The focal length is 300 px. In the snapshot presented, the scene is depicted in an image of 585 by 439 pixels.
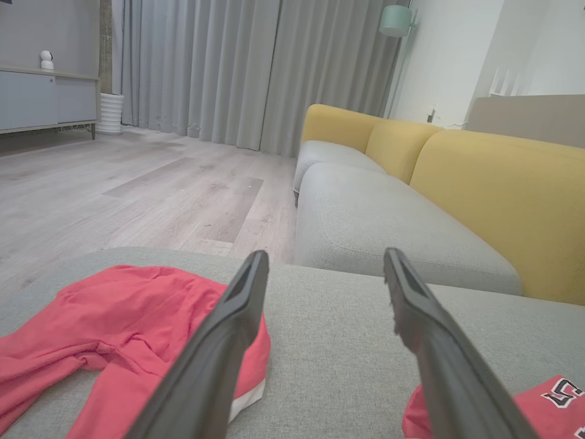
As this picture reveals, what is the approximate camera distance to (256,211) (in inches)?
70.15

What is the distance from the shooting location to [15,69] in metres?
1.858

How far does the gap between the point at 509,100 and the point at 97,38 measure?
3470mm

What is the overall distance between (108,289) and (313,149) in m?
2.104

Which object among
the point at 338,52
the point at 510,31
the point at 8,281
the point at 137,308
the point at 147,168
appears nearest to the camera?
the point at 137,308

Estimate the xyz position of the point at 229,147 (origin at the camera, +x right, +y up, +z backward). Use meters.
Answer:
(-0.746, 0.854, -3.683)

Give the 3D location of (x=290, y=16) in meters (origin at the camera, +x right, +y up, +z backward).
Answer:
(-0.022, 2.278, -3.391)

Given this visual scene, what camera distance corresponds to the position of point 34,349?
0.243 metres

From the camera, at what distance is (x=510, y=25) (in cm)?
157.4

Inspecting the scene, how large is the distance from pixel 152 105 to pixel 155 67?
0.421 meters

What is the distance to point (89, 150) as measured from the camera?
2.398 meters

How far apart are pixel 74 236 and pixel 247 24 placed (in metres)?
3.189

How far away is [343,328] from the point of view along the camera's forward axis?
335mm

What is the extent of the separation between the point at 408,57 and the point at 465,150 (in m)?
2.441

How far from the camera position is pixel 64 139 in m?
2.601

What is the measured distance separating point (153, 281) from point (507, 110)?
176.4 centimetres

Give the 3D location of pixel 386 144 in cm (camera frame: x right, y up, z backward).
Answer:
(71.7, 57.9, -224.4)

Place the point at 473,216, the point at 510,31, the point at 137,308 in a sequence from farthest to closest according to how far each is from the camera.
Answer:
the point at 510,31
the point at 473,216
the point at 137,308

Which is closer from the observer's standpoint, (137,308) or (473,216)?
(137,308)

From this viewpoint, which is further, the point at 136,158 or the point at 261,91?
the point at 261,91

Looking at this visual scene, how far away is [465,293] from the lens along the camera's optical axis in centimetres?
48.0

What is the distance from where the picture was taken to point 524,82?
1595 mm

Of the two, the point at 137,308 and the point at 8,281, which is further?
the point at 8,281
